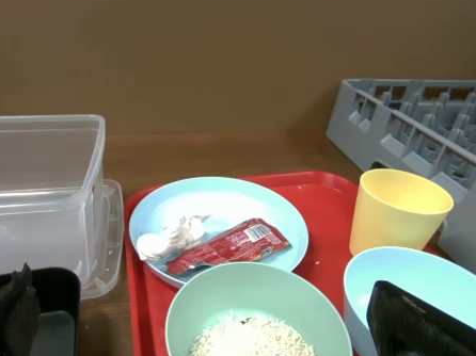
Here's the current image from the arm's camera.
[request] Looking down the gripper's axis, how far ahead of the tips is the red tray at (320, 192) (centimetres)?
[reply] 33.4 centimetres
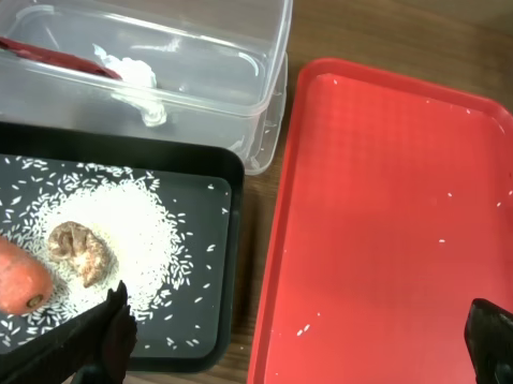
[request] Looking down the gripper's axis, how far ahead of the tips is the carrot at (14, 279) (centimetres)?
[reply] 11.7 centimetres
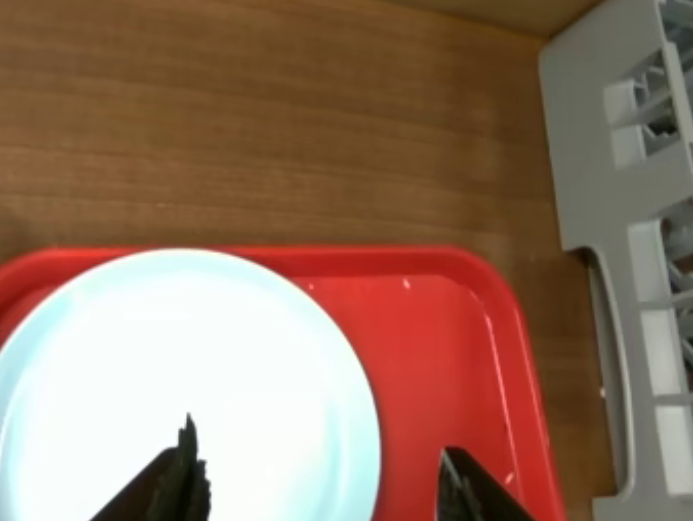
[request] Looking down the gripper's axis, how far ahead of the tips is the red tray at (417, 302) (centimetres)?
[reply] 26.0 centimetres
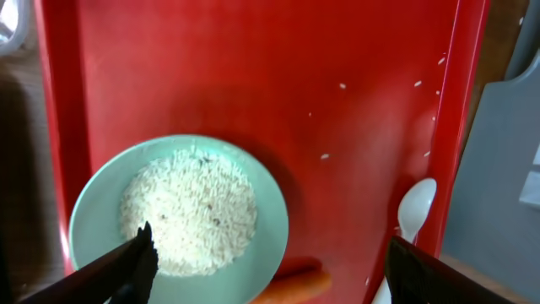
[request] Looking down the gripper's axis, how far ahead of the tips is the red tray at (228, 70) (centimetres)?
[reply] 12.3 centimetres
